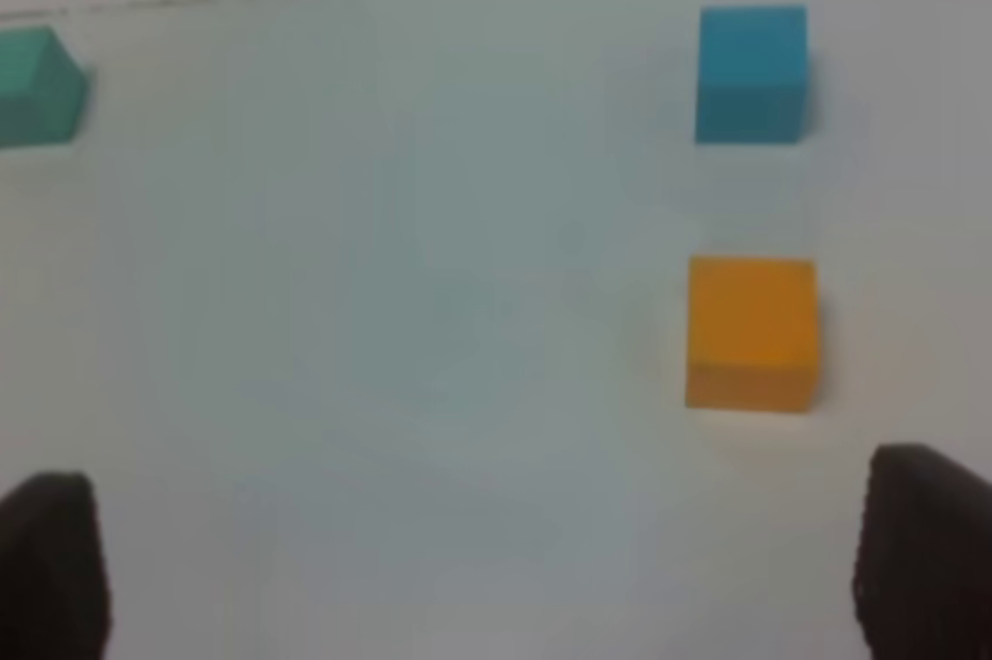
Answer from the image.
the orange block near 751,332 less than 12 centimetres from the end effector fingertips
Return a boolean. false
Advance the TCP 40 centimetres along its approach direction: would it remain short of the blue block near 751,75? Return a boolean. false
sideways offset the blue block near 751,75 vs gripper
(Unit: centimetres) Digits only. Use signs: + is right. 12.4
